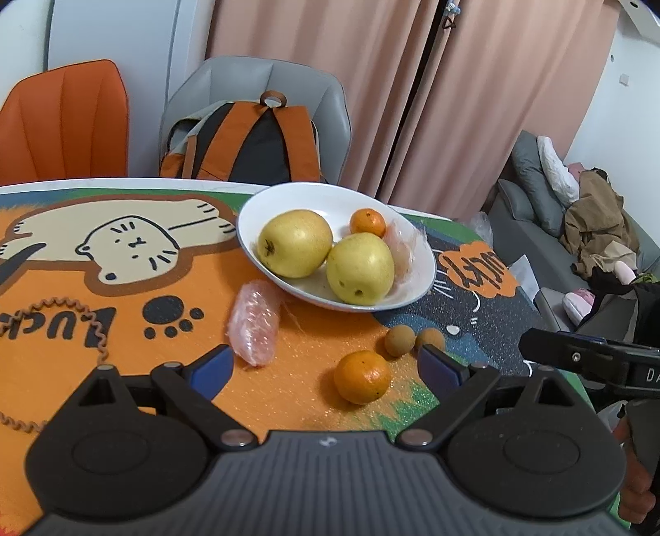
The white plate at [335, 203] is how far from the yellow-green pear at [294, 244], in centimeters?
15.4 centimeters
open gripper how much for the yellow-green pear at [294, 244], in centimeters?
6.6 centimeters
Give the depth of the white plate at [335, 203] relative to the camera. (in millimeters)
379 millimeters
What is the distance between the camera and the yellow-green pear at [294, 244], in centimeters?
24.5 centimeters
